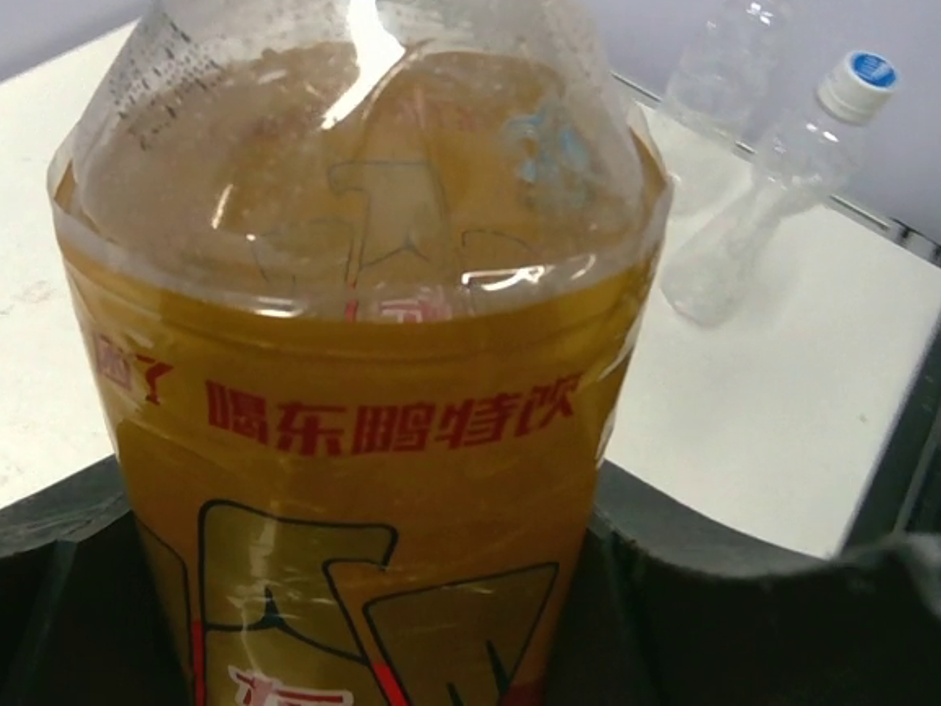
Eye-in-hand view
true width of the white cap at <852, 93>: 1.5 inches
distance from camera to the bottle at <808, 150>: 15.2 inches
